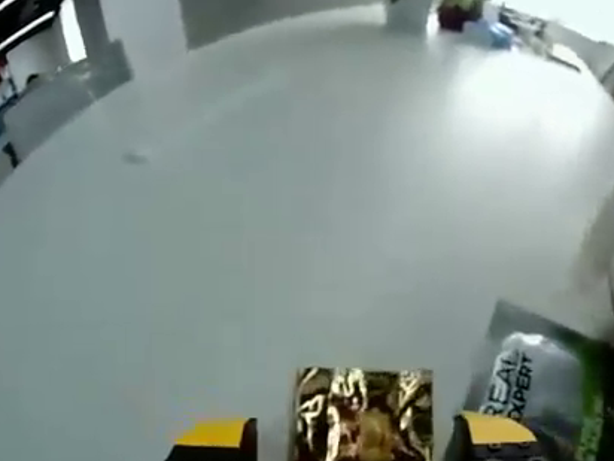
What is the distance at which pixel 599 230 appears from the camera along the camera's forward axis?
0.132 metres

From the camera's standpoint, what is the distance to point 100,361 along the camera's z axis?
5.97 inches

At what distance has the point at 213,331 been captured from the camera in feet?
0.517

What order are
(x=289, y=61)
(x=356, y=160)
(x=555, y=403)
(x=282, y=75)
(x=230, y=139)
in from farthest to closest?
(x=289, y=61), (x=282, y=75), (x=230, y=139), (x=356, y=160), (x=555, y=403)

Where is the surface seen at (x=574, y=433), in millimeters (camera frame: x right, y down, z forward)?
(125, 90, 84)

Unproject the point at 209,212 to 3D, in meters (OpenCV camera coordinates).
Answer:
(-0.072, -0.015, 0.227)

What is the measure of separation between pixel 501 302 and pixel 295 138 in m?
0.221

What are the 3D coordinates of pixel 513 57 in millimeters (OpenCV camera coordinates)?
(472, -451, 565)

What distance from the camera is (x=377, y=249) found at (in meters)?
0.182

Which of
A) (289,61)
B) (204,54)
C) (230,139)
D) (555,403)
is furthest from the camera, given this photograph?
(204,54)

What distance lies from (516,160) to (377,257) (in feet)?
0.591

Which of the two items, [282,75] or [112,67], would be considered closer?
[282,75]

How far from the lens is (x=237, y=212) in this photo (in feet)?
0.730

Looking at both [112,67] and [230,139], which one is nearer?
[230,139]

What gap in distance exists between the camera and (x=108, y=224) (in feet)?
0.803

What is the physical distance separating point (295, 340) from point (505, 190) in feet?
0.629

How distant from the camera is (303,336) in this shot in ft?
0.490

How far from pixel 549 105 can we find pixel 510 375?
442 mm

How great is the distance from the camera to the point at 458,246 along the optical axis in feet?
0.576

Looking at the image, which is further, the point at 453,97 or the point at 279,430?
the point at 453,97

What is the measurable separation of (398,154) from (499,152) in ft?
0.328

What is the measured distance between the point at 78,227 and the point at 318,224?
24.0 cm

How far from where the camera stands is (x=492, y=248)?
17.2cm
